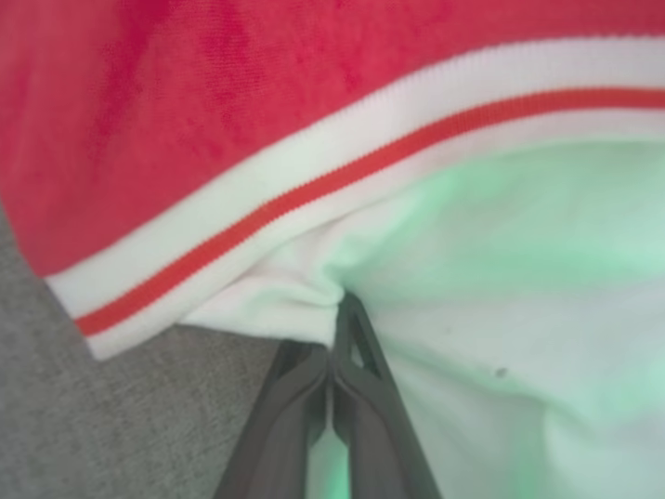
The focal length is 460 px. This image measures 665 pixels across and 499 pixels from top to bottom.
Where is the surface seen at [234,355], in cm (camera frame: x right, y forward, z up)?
(-1.9, 8.7, -2.0)

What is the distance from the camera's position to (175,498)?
0.278 ft

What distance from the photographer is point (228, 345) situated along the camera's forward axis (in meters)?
0.087

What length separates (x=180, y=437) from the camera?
0.086 metres

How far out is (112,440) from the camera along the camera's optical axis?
0.282 ft

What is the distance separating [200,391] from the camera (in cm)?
8.7

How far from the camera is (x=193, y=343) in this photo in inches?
3.42

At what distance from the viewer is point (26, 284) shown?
0.088 meters

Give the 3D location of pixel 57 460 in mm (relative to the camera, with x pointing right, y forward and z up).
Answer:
(-53, 86, -41)

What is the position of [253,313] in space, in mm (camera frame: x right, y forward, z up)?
(-15, 84, -12)

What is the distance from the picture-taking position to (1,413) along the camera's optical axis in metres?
0.087

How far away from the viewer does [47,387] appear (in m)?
0.087
